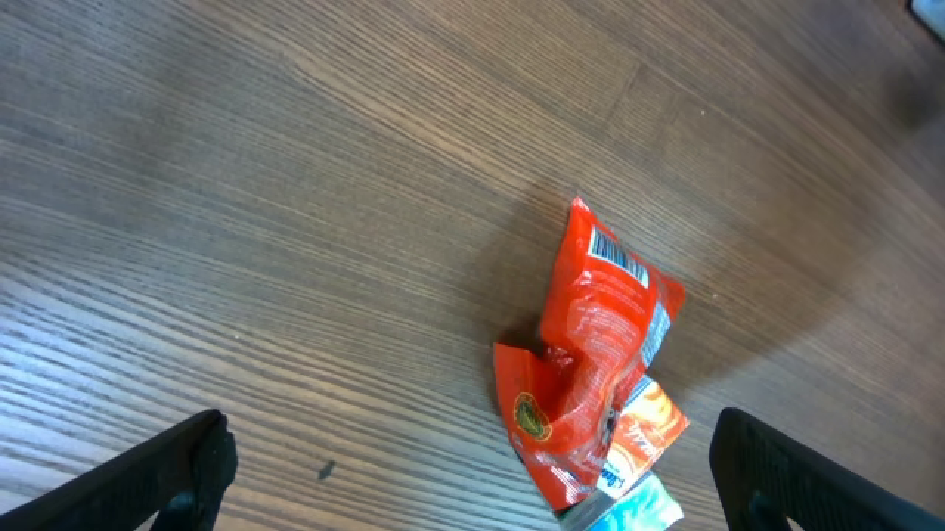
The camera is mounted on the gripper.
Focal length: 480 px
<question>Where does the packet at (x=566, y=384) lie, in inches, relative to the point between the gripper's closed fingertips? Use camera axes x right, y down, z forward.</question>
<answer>[1.9, 1.0, 5.9]</answer>
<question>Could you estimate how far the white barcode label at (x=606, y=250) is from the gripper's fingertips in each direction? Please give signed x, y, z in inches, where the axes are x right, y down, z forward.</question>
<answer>[2.7, -1.7, 6.1]</answer>
